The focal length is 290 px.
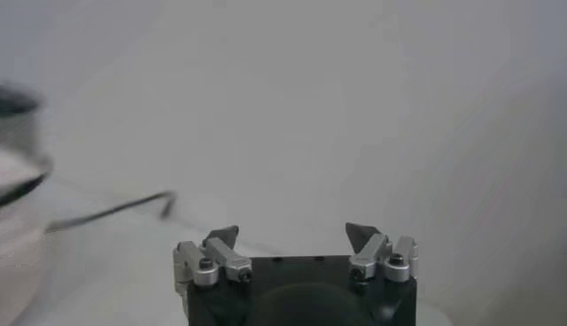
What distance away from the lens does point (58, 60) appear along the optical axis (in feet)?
1.835

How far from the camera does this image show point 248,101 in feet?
1.513

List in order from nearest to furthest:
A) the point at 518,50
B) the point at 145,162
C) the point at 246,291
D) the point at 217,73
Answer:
the point at 246,291
the point at 518,50
the point at 217,73
the point at 145,162

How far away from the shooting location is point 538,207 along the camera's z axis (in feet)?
1.279

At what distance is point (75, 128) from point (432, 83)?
2.176ft

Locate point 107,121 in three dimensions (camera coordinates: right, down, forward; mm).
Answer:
(-350, -91, 569)

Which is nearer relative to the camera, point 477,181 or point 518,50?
point 518,50

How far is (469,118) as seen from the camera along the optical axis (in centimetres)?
38.3

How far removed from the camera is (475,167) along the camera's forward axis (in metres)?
0.398

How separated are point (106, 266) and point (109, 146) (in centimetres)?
27.9

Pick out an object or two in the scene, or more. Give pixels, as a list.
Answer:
- black power cord (115, 208)

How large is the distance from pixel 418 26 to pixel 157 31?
397mm

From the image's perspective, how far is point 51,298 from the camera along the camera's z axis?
1.079 feet

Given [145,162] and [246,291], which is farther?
[145,162]

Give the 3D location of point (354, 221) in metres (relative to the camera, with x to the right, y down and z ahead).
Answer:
(0.110, 0.084, 0.466)

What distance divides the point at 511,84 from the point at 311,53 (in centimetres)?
25.8

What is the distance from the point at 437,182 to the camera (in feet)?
1.366

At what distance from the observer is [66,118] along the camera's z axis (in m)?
0.596
